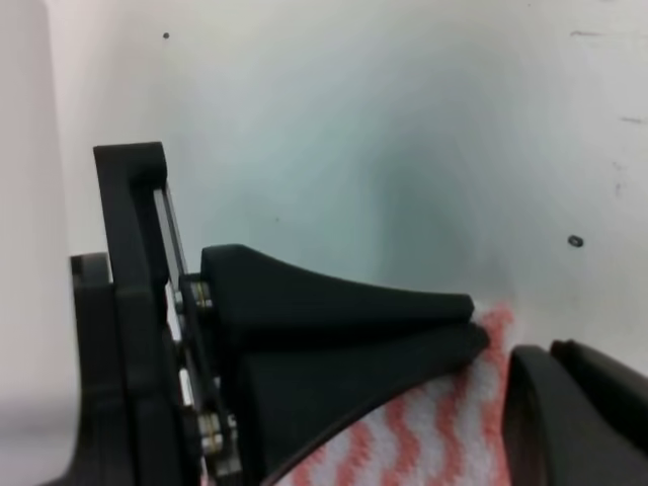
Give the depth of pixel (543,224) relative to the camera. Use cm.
The camera is 16.0 cm from pixel (543,224).
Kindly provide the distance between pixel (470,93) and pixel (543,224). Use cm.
roughly 4.4 cm
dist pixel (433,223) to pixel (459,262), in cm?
1.4 cm or so.
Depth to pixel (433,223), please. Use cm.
Roughly 17.5 cm.
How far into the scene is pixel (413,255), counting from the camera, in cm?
Close to 17.7 cm.
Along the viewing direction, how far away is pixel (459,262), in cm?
The depth is 16.9 cm.
